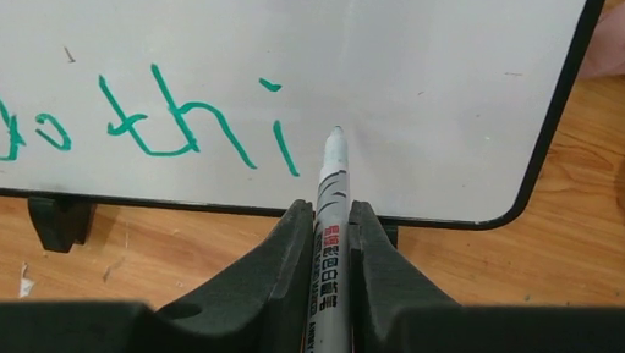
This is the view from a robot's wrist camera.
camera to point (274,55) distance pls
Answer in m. 0.192 metres
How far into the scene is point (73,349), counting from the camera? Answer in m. 0.034 metres
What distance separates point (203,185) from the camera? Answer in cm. 24.5 centimetres
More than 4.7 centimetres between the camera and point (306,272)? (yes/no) yes
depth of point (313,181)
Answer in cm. 23.3 centimetres
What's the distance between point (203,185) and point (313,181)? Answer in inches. 2.0 inches
